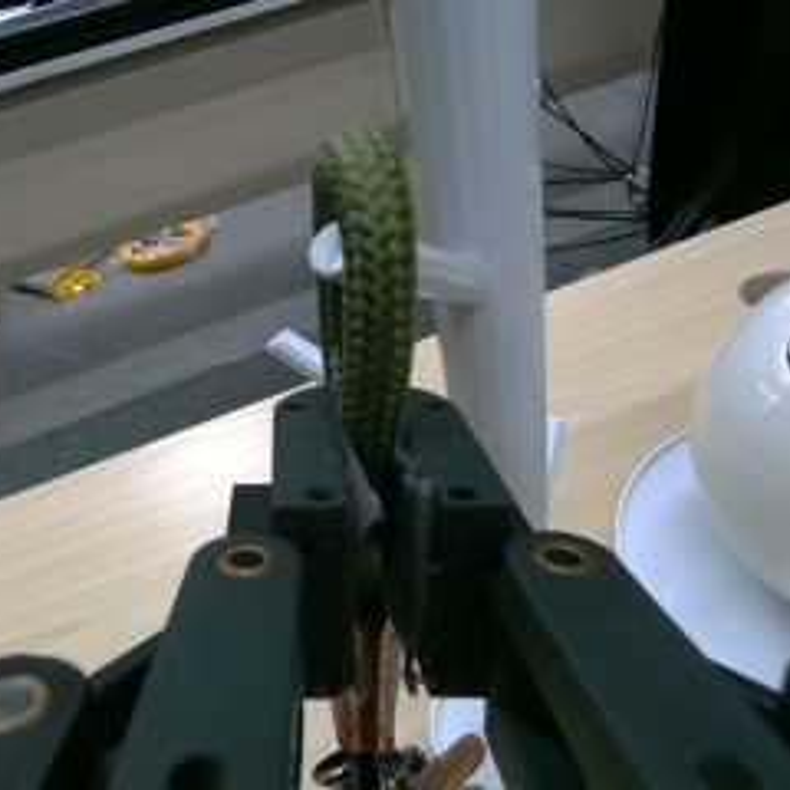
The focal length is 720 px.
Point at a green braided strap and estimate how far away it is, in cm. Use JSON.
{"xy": [363, 297], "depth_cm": 8.1}
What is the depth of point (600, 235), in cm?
172.1
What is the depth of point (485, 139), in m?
0.107
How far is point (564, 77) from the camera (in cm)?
157.3
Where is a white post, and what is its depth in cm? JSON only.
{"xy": [478, 248], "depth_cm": 11.6}
